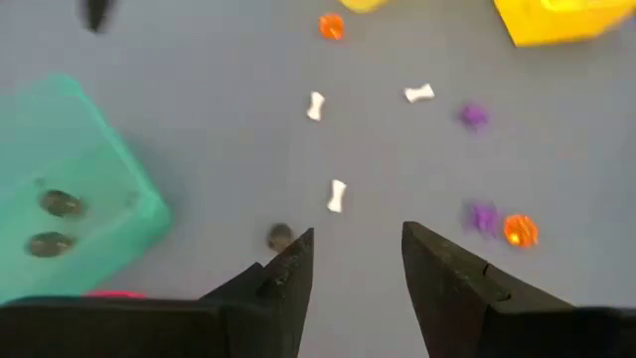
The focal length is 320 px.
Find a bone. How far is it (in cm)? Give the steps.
Position in the image: (339, 185)
Edge pixels: (333, 211), (339, 181)
Size in pixels = √((339 - 333)² + (211 - 181)²) = 31 px
Actual size ≈ 2.4 cm
Depth = focal length × actual size / size in pixels = 320 × 2.4 / 31 = 24.8 cm
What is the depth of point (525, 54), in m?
0.320
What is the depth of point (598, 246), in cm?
24.9
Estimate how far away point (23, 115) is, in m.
0.224
